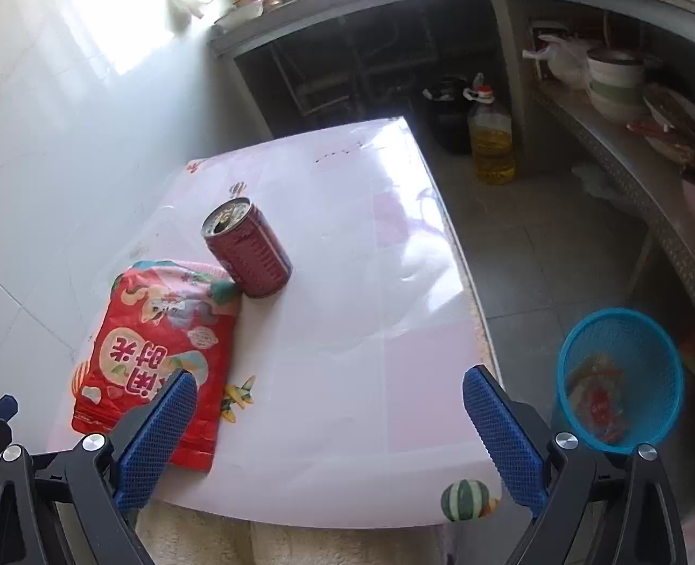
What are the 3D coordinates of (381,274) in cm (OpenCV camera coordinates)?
(2.8, -0.6, 27.1)

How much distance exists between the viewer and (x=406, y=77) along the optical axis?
49.39 inches

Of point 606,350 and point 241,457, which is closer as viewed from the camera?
point 241,457

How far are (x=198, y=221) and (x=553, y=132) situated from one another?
1054 millimetres

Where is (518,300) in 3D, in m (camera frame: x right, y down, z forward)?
(0.410, 0.042, 0.715)

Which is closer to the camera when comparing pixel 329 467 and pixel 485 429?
pixel 485 429

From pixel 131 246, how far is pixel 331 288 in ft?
1.480

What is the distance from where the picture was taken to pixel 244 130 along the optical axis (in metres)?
1.117

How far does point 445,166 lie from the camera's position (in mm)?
1169

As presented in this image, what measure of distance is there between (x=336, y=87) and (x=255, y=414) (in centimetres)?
160.8

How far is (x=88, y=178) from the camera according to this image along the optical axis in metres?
0.483

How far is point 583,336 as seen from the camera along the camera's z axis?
1.409 ft

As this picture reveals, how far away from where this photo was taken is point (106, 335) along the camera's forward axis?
0.224 meters

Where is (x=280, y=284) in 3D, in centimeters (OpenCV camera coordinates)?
(-6.2, 0.2, 30.3)

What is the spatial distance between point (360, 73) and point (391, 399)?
4.882ft

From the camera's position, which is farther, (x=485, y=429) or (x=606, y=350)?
(x=606, y=350)

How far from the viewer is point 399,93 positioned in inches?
52.12

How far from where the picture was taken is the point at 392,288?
258mm

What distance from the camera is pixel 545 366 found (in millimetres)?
587

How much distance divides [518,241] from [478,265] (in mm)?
150

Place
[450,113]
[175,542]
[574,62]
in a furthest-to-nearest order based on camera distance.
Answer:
[450,113] → [574,62] → [175,542]

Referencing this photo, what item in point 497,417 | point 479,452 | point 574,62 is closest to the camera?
point 497,417

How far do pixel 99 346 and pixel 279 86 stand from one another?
1.546 metres
